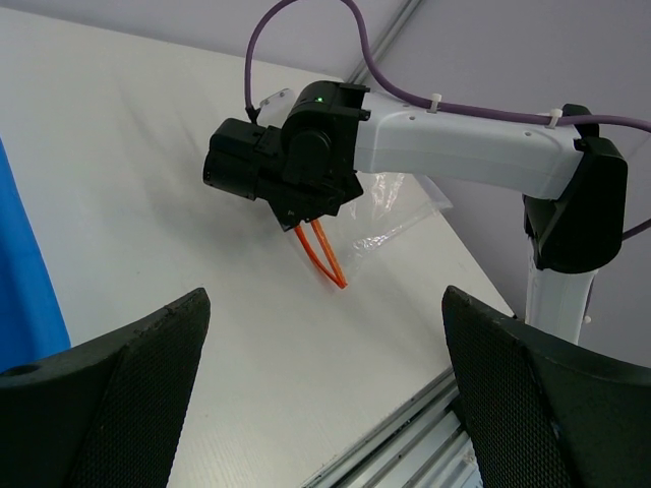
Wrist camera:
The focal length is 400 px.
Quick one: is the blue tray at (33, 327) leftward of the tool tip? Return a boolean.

true

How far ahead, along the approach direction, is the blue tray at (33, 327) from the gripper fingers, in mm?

29

